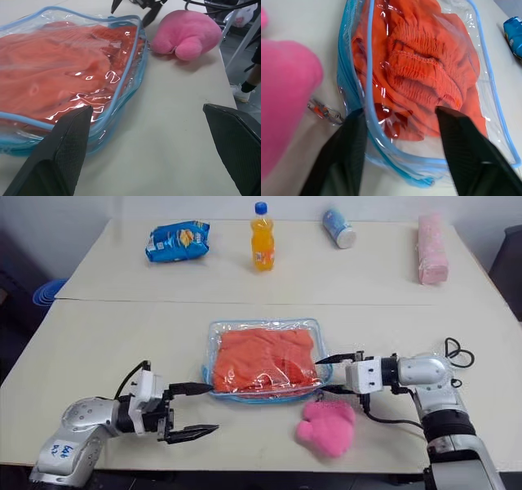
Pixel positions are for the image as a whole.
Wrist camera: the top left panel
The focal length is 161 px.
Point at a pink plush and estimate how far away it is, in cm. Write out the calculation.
Location: (188, 32)
Endpoints: (158, 27), (217, 43)
Apparent size = sqrt((217 - 158)**2 + (43 - 27)**2) = 61 px
Actual size ~ 9.9 cm
Depth = focal length * actual size / apparent size = 161 * 9.9 / 61 = 26.1 cm
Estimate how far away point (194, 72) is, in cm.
23.8
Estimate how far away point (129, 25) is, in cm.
26.6
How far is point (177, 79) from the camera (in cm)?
22.1
